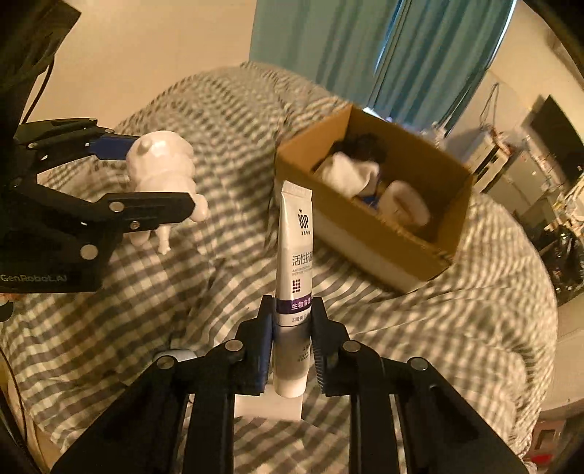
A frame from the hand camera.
nearest to cam (the tube|the point at [310, 142]): the tube
camera range to the point at [431, 305]: 24.0 cm
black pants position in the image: no black pants in view
